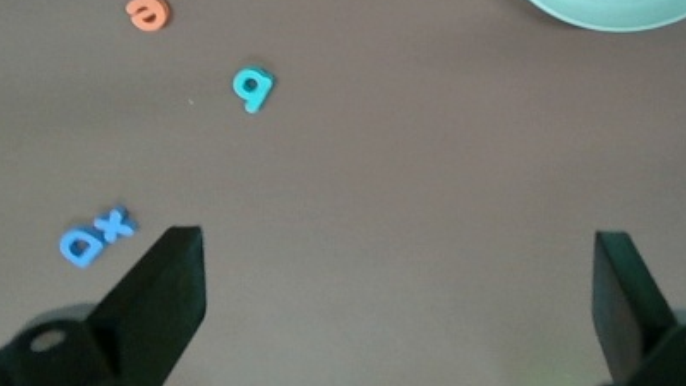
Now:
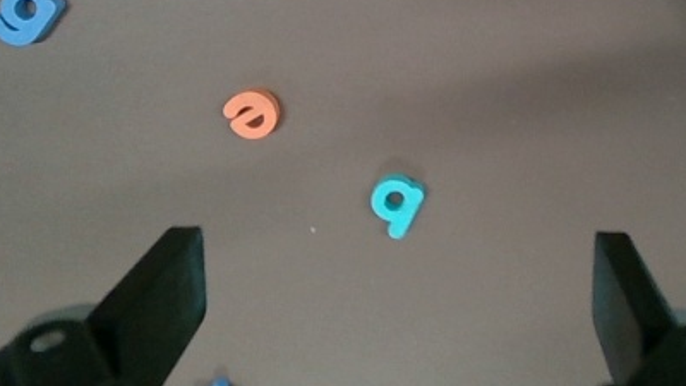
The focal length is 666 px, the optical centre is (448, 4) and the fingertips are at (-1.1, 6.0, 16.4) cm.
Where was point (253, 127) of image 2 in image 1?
[148, 22]
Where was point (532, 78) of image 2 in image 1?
[355, 3]
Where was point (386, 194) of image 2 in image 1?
[245, 80]
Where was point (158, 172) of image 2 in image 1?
[76, 50]
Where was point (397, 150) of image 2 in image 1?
[255, 48]
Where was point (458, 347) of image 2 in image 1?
[295, 195]
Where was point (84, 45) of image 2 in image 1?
out of view
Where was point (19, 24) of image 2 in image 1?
out of view
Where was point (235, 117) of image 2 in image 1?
[135, 14]
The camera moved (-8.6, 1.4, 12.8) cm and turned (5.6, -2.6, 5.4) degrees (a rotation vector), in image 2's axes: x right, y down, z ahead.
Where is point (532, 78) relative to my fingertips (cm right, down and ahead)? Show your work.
Same point in image 1: (355, 3)
Lens distortion: small
Without the rotation = (355, 3) rotated by (-5.6, 2.6, -5.4) degrees = (389, 75)
Disparity in x = 389 − 532 = -143 px
Pixels from centre = 389 − 448 = -59 px
Depth = (focal length × move right − pixels from centre × move ahead) / disparity = (666 × (-8.6) − (-59) × 12.8) / (-143) = (-5727.6 − (-755.2)) / (-143) = -4972.4 / (-143) = 34.8 cm
Right of the camera = (x − centre x) × depth / focal length = (532 − 448) × 34.8 / 666 = 4.4 cm
Down from the camera = (y − centre y) × depth / focal length = (78 − 4) × 34.8 / 666 = 3.9 cm
From the fingertips = (right, down, depth) − fingertips = (4.4, 3.9, 34.8) − (-1.1, 6.0, 16.4) = (5.5, -2.1, 18.4) cm
Between the fingers? no
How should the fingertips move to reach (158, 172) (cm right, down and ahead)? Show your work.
Same point in image 1: (76, 50)
Lens distortion: small, but the parallax is too slight for a reliable depth
Depth by eye ≈ 35.2 cm
Right of the camera ≈ -15.5 cm
Down from the camera ≈ 9.0 cm
From the fingertips = (right, down, depth) − fingertips = (-15.5, 9.0, 35.2) − (-1.1, 6.0, 16.4) = (-14.4, 3.0, 18.8) cm
Between the fingers? no
